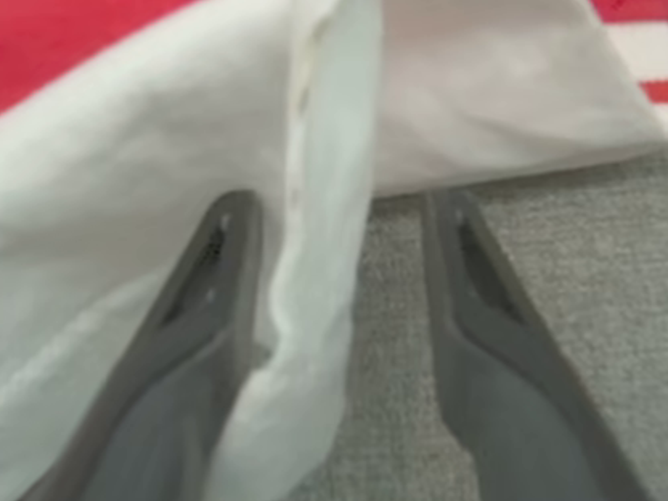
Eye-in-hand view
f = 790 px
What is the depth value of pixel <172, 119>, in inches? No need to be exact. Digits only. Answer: 4
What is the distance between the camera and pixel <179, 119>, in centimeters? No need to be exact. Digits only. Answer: 10
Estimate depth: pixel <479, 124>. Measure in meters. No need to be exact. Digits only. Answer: 0.11
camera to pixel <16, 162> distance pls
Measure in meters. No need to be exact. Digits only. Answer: 0.10
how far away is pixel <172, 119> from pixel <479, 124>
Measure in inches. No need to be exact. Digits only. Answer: 2
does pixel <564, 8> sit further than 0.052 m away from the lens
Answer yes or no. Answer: Yes.
